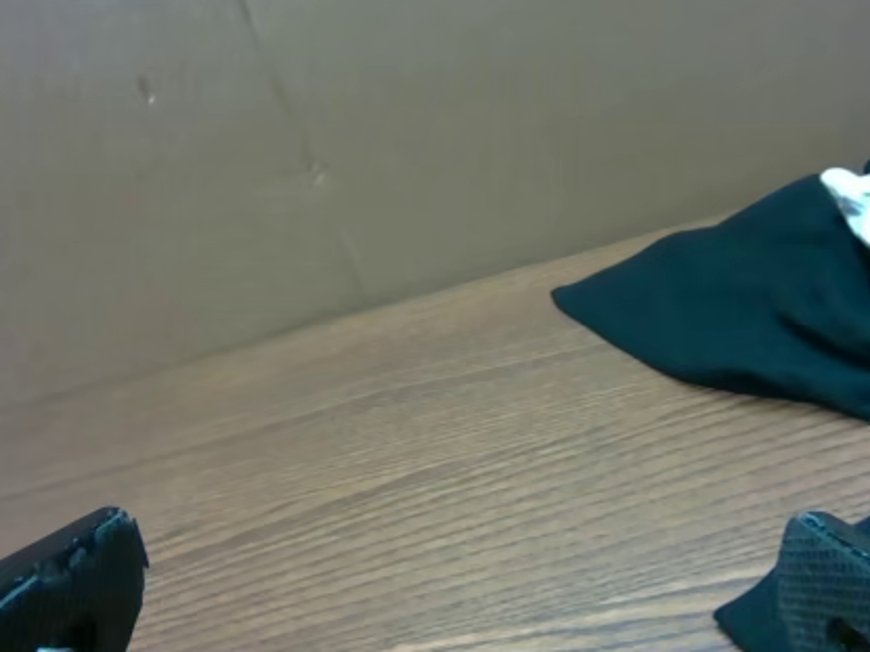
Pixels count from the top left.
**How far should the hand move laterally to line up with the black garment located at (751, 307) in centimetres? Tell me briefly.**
19.1 cm right, approximately.

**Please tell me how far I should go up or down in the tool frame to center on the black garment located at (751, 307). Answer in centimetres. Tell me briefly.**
It's 12.1 cm down in the gripper's frame.

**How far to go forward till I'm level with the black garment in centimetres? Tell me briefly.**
The black garment is 33.5 cm ahead.

